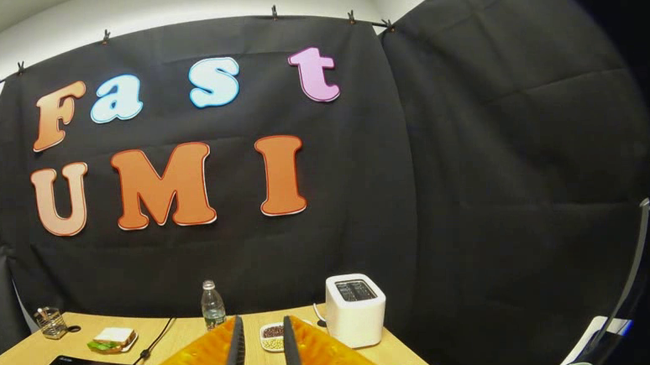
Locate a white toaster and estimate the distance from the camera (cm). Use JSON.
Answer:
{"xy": [354, 309], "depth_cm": 53.2}

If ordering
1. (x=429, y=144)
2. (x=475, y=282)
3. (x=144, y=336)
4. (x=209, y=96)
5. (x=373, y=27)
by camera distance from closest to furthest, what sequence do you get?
1. (x=144, y=336)
2. (x=475, y=282)
3. (x=209, y=96)
4. (x=429, y=144)
5. (x=373, y=27)

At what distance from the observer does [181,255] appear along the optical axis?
2.562ft

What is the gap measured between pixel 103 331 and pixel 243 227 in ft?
1.979

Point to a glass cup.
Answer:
[49, 323]

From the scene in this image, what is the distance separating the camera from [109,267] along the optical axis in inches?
26.95

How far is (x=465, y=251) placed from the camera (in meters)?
0.836

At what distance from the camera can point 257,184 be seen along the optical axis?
0.890m

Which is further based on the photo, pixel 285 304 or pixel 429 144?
pixel 429 144

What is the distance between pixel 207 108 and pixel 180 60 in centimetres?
28.7

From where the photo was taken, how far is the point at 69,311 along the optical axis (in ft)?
1.932

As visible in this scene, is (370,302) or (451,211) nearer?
(370,302)

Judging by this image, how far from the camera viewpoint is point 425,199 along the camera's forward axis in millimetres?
1027

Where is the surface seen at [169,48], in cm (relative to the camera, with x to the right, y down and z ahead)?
(-58.8, -65.2, 84.8)

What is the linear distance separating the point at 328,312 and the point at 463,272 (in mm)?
529

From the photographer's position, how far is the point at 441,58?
35.32 inches

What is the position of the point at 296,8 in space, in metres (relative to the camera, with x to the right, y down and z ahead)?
(-0.075, -1.058, 1.168)

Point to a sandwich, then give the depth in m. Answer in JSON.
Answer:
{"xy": [111, 340], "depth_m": 0.421}

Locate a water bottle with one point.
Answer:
[212,305]

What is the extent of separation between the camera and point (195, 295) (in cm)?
77.7

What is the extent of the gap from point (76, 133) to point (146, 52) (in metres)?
0.479
